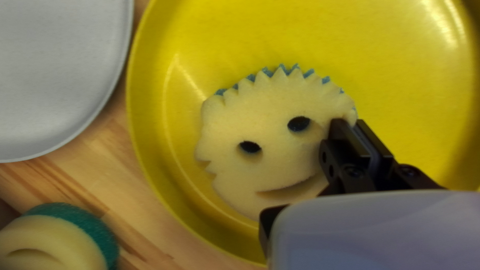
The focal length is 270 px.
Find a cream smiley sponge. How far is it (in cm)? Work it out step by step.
Pixel: (267, 116)
Edges: (208, 171), (353, 101)
Apparent span = √((353 - 208)² + (171 - 101)²) = 161 px
Physical span ≈ 9.6 cm
Depth = focal length × physical span / apparent span = 270 × 9.6 / 161 = 16.1 cm
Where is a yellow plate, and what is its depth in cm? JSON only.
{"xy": [392, 47], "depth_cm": 17.5}
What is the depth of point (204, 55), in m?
0.187
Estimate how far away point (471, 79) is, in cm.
17.7
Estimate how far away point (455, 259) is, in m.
0.061
